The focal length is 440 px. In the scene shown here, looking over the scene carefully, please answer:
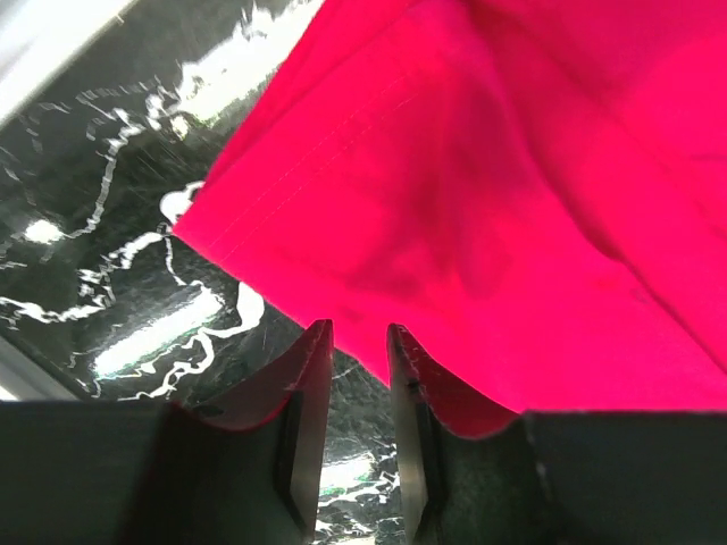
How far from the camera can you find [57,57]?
0.142 meters

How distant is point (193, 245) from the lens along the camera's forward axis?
0.166 metres

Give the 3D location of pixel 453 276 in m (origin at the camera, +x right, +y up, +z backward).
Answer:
(0.034, 0.000, -0.169)

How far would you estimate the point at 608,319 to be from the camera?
0.170 metres

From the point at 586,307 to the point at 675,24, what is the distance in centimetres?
9.4

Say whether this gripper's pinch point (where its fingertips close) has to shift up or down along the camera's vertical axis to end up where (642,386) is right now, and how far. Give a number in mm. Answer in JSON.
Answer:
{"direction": "down", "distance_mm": 27}

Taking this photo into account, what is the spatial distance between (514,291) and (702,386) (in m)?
0.091

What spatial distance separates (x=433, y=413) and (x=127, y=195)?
0.479 ft

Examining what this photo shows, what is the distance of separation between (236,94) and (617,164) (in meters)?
0.124

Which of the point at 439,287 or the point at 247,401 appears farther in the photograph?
the point at 439,287

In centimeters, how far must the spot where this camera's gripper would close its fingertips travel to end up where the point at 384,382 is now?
5.7

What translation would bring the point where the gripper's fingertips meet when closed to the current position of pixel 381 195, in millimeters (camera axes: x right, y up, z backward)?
(7, 47, -4)

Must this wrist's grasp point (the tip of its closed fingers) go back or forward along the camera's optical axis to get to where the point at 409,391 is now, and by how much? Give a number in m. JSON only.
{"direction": "back", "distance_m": 0.059}

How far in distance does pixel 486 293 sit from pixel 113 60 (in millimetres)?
152

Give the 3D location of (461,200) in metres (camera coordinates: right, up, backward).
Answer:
(0.033, 0.026, -0.153)

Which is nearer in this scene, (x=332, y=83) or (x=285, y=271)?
(x=332, y=83)

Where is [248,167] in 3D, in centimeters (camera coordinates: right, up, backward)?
(-4.0, 3.7, -15.0)

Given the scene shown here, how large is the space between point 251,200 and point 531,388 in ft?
0.467

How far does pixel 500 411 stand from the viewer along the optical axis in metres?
0.078

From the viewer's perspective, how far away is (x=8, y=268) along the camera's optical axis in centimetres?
19.0

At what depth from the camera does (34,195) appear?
0.169 metres

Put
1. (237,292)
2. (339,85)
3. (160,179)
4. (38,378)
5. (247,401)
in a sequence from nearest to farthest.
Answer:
(247,401) → (339,85) → (160,179) → (237,292) → (38,378)

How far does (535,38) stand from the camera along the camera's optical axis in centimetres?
12.5

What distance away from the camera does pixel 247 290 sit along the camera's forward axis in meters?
0.184

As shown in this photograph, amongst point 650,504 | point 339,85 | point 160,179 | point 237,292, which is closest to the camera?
point 650,504

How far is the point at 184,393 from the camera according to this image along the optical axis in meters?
0.222

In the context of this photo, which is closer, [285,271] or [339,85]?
[339,85]
